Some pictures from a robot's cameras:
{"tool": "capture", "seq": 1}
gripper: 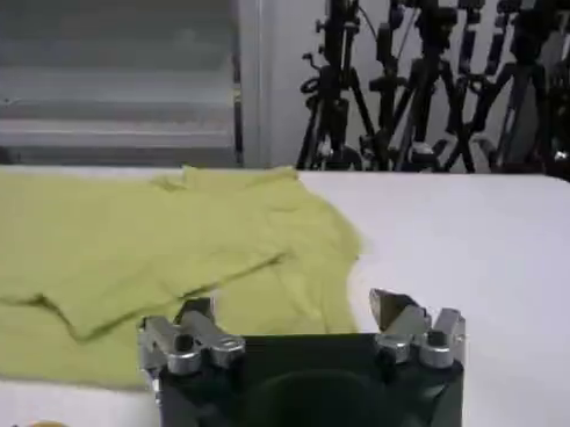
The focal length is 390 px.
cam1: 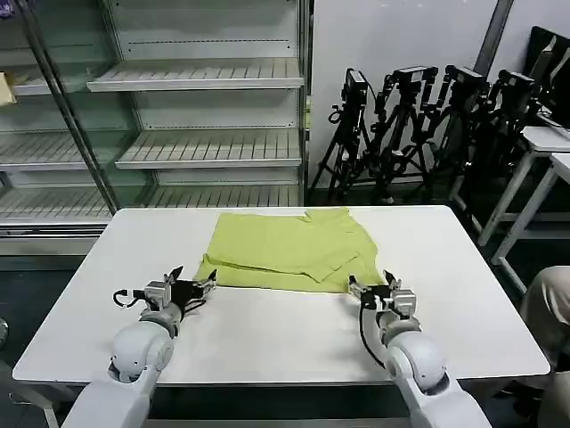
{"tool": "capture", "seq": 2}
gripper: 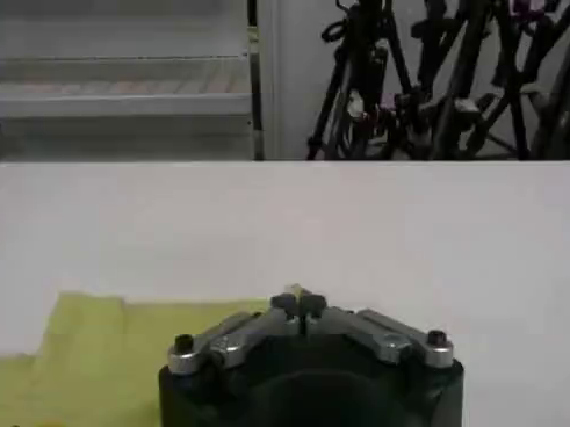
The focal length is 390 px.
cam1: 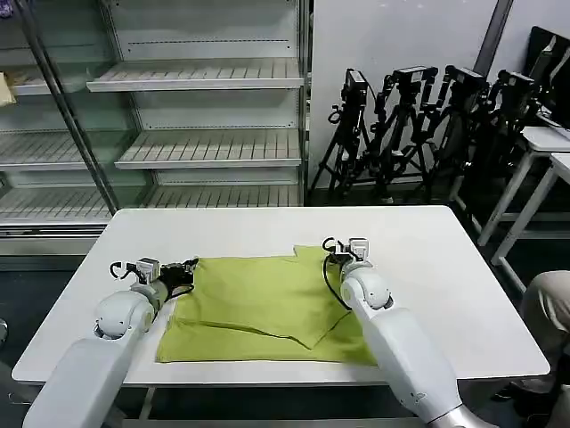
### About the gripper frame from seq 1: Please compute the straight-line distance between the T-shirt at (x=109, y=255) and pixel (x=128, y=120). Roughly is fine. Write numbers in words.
Eight hundred eighty-five millimetres.

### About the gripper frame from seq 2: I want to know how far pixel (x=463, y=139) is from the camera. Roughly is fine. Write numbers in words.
One thousand thirty-six millimetres.

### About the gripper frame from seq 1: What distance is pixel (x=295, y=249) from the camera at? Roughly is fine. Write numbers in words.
Three hundred forty-seven millimetres.

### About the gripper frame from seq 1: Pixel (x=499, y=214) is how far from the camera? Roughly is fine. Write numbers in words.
Four hundred twenty-one millimetres.

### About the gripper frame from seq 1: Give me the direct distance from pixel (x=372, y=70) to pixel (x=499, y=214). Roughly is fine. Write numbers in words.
One thousand seventy-four millimetres.

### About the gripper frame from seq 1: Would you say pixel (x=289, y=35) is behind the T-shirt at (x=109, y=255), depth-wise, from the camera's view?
Yes.

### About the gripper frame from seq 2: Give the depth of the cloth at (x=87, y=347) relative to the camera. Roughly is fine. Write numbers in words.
Two hundred three millimetres.

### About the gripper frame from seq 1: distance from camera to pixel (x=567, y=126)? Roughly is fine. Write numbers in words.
One thousand eighty-eight millimetres.

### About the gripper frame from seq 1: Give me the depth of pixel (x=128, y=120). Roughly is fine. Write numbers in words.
One thousand one hundred eleven millimetres.

